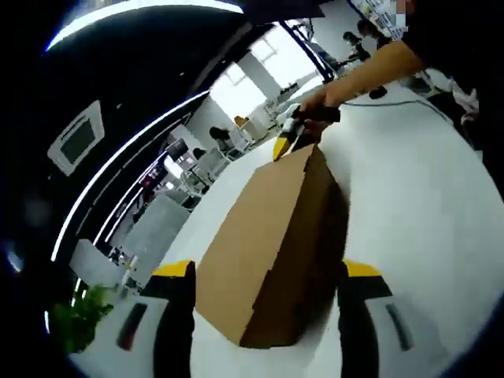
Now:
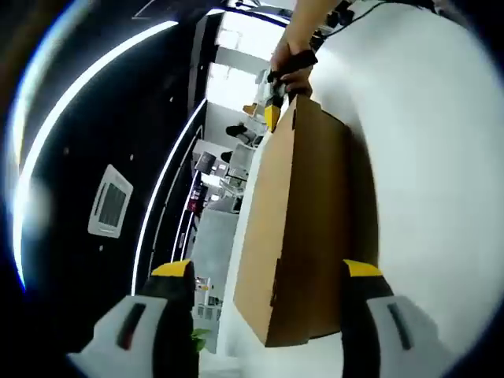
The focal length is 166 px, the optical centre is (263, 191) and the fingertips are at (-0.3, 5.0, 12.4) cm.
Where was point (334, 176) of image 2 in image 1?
[316, 224]
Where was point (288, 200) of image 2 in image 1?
[287, 228]
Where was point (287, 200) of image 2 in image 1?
[287, 228]
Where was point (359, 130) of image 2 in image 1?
[347, 191]
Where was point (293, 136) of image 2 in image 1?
[303, 178]
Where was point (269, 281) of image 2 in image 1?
[254, 285]
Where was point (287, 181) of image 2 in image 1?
[289, 213]
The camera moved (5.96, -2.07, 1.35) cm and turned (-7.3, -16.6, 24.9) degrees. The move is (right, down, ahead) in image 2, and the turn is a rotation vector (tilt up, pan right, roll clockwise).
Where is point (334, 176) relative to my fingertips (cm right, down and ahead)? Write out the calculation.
Match in image 1: (316, 224)
Lens distortion: small
Without the rotation = (316, 224) rotated by (7.3, 16.6, -24.9) degrees = (380, 166)
Shift in x = 380 − 334 = 46 px
Pixels from centre = 380 − 263 = 117 px
Depth = (focal length × move right − pixels from centre × move ahead) / shift = (166 × 5.96 − 117 × 1.35) / 46 = (989.36 − 157.95) / 46 = 831.41 / 46 = 18.1 cm
Right of the camera ≈ 8.2 cm
Down from the camera ≈ -1.7 cm
Offset = (right, down, depth) − fingertips = (8.2, -1.7, 18.1) − (-0.3, 5.0, 12.4) = (8.5, -6.7, 5.7) cm
Would the fingertips close on that exact spot? no
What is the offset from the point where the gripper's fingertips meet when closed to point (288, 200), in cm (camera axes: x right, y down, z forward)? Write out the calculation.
Match in image 1: (287, 228)
Lens distortion: small
Without the rotation = (287, 228) rotated by (7.3, 16.6, -24.9) degrees = (348, 184)
Shift in x = 348 − 288 = 60 px
Pixels from centre = 348 − 263 = 85 px
Depth = (focal length × move right − pixels from centre × move ahead) / shift = (166 × 5.96 − 85 × 1.35) / 60 = (989.36 − 114.75) / 60 = 874.61 / 60 = 14.6 cm
Right of the camera = (x − centre x) × depth / focal length = (288 − 263) × 14.6 / 166 = 2.2 cm
Down from the camera = (y − centre y) × depth / focal length = (200 − 191) × 14.6 / 166 = 0.8 cm
Offset = (right, down, depth) − fingertips = (2.2, 0.8, 14.6) − (-0.3, 5.0, 12.4) = (2.5, -4.2, 2.2) cm
Would the fingertips close on that exact spot? no
